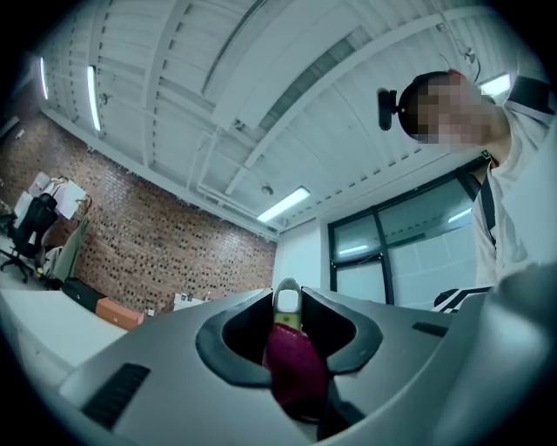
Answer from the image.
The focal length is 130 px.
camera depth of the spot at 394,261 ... 152.4 cm
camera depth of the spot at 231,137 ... 159.2 cm
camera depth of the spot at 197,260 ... 206.4 cm
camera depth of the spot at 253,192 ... 253.6 cm
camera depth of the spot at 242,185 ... 239.4 cm
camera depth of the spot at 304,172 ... 201.2 cm
